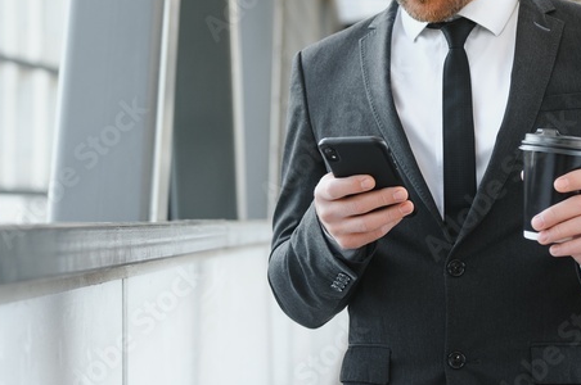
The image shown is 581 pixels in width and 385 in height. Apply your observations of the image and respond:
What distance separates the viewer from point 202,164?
4.74 meters

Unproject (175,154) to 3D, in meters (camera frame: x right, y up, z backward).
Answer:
(-0.47, 0.15, -4.83)

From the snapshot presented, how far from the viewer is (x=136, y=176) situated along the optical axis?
9.33 ft

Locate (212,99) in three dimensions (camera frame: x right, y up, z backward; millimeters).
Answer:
(-306, 367, -4668)

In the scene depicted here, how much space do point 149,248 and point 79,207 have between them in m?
1.02

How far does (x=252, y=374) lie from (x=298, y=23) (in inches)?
266

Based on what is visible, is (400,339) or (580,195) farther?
(400,339)

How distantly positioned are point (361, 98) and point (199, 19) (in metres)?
2.94

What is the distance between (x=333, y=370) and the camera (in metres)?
8.38

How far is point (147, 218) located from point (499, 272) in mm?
1517

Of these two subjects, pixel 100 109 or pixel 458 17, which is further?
pixel 100 109

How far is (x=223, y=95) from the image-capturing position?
4667mm

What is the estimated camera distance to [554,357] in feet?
5.17

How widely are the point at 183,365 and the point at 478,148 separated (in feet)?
2.72

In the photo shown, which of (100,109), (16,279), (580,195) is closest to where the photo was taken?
(16,279)

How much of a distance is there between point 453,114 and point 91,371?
0.59m

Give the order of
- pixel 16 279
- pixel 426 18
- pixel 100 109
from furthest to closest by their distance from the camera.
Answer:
pixel 100 109 → pixel 426 18 → pixel 16 279

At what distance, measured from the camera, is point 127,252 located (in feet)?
5.55

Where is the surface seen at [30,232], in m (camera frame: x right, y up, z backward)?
(-0.27, -0.04, -1.21)

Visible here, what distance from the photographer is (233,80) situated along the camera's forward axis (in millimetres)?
4665

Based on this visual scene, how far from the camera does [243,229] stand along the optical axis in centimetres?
358

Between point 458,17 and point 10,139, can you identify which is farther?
point 10,139

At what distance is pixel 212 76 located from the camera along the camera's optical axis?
4.63 m
